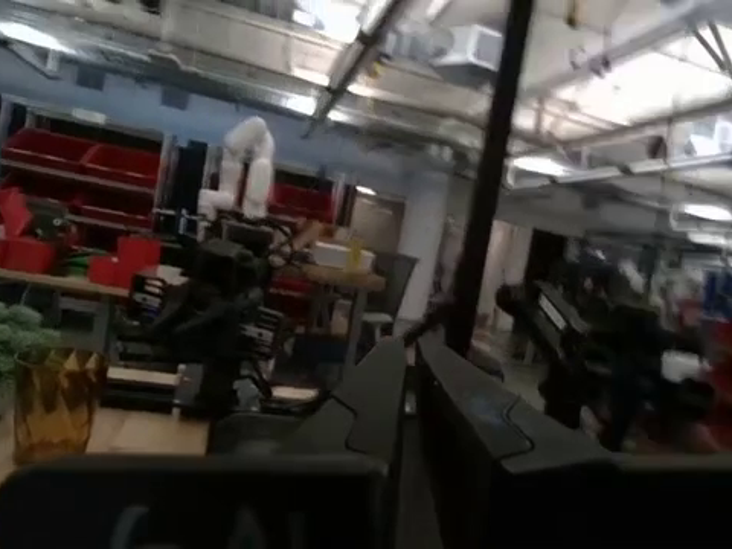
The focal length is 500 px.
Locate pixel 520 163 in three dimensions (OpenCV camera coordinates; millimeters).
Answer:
(1466, -1045, 4659)

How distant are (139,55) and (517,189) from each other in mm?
3548

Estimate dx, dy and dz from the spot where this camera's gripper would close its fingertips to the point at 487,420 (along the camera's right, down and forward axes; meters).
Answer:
(0.006, 0.000, -0.040)

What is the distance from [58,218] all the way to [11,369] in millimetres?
1770

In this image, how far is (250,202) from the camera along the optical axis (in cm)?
211.2

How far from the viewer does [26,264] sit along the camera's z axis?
1.994 m

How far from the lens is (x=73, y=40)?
4124 millimetres

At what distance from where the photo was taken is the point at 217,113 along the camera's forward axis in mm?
4403

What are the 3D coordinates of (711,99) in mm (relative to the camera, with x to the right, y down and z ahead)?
(2495, -1261, 3512)

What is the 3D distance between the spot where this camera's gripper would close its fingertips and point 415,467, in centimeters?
61.9

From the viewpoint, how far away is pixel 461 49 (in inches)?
123.60

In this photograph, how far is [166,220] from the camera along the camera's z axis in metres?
3.721

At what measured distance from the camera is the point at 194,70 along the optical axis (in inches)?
167.21

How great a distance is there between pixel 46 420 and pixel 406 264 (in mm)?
2248

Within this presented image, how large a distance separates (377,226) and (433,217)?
55.6 cm

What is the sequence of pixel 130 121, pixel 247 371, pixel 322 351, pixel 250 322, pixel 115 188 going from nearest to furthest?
1. pixel 250 322
2. pixel 247 371
3. pixel 322 351
4. pixel 115 188
5. pixel 130 121

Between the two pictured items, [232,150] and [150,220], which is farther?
[150,220]

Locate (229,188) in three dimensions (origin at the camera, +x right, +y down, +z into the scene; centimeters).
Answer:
(-59.9, -37.9, 218.1)

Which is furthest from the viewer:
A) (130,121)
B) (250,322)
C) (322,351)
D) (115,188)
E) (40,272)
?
(130,121)

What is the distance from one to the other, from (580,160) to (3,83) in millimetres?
5077

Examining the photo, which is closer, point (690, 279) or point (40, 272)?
point (40, 272)

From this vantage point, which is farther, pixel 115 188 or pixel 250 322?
pixel 115 188

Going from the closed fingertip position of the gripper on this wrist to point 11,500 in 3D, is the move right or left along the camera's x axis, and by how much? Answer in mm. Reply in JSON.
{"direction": "left", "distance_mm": 35}

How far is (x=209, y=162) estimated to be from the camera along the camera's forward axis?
392.5cm

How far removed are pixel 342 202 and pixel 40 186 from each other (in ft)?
7.218

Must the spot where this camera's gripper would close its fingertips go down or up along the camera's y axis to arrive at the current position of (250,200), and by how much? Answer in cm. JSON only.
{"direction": "up", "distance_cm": 33.4}

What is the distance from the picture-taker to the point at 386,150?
471.2 cm
